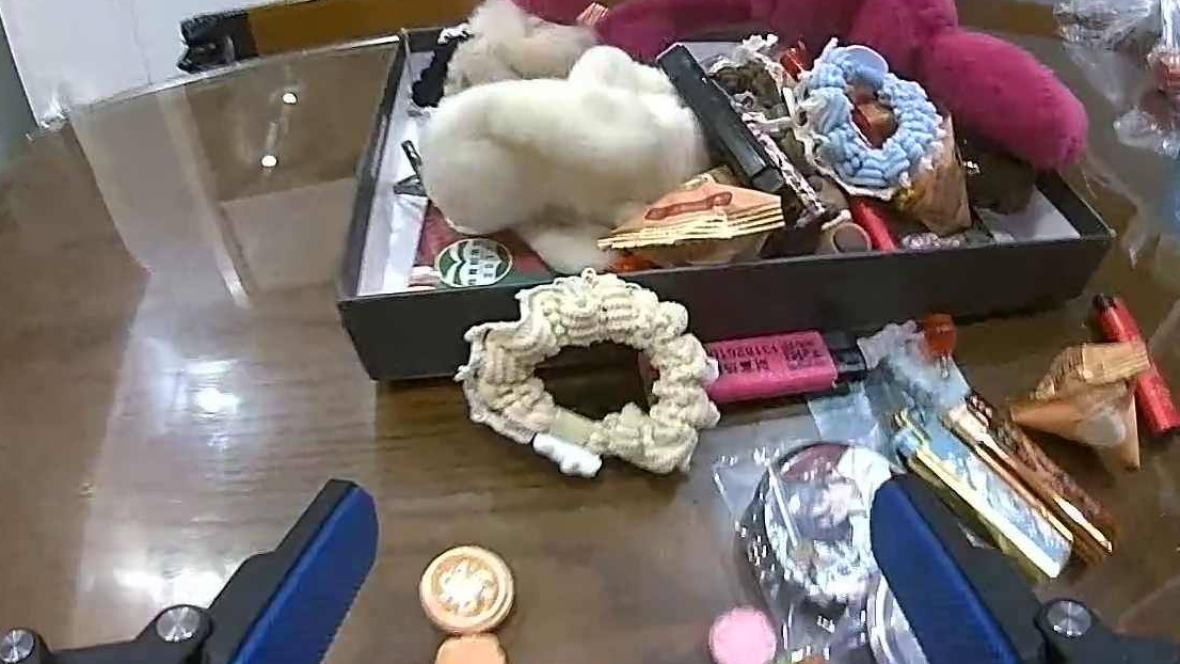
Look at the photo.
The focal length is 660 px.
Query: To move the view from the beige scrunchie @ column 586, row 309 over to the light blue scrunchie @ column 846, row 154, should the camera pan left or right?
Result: right
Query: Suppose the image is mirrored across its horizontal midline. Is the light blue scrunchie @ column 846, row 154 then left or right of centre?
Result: right
